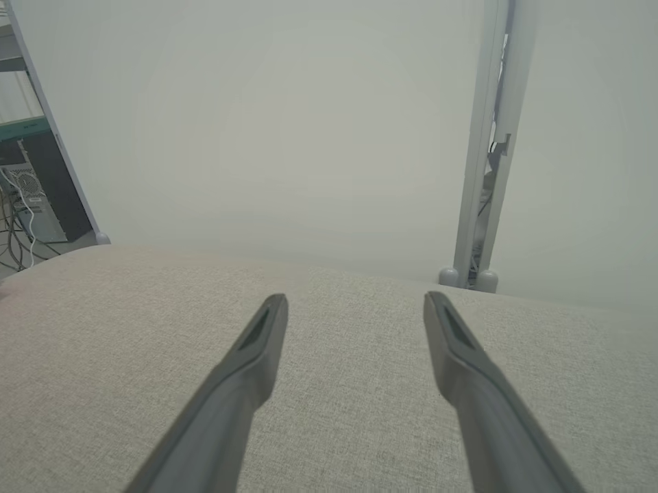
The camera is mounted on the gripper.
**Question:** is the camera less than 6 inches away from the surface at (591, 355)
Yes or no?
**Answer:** no

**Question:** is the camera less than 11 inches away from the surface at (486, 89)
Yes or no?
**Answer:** no

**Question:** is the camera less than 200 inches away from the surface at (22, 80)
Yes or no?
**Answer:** yes

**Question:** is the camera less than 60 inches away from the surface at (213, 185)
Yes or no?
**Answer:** yes

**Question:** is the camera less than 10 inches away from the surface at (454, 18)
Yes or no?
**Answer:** no

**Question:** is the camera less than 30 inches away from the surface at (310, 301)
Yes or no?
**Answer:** yes

